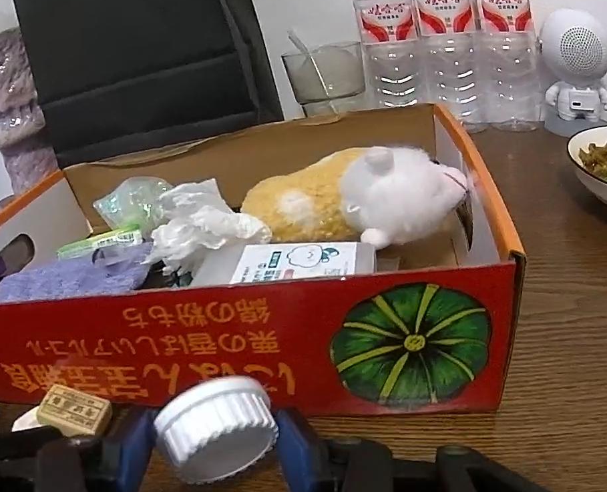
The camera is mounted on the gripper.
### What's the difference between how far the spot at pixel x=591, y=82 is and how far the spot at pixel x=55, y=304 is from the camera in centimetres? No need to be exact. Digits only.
26

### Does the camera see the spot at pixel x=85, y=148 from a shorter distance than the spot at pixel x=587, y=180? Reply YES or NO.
NO.

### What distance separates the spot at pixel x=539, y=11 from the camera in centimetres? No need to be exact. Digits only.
47

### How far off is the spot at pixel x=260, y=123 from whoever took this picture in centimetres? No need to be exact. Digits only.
50

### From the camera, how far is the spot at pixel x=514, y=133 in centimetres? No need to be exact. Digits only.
50

